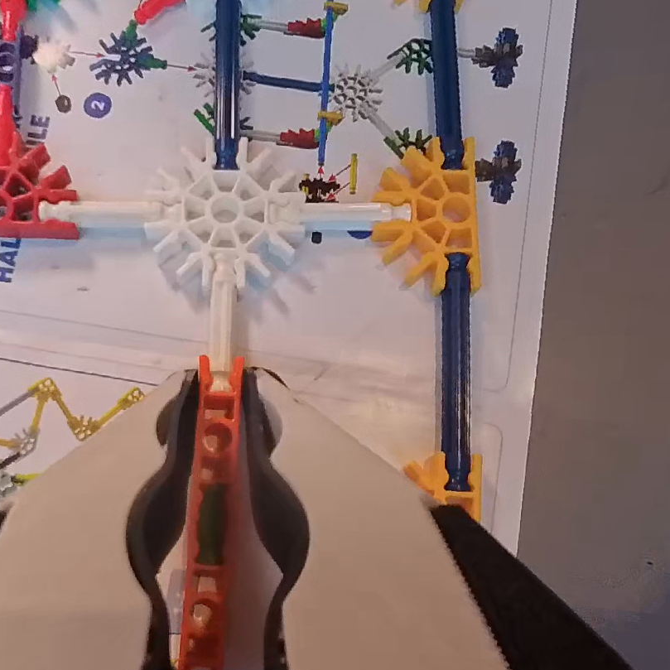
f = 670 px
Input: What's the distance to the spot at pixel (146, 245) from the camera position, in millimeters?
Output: 161 millimeters
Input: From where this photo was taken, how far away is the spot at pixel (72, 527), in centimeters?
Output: 8.4 centimeters
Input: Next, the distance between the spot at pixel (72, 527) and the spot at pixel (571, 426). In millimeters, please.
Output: 117 millimeters
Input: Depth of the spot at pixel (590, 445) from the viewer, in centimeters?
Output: 16.0 centimeters
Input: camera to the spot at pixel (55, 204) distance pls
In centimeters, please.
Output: 15.7 centimeters
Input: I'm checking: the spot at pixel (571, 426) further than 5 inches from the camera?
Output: yes
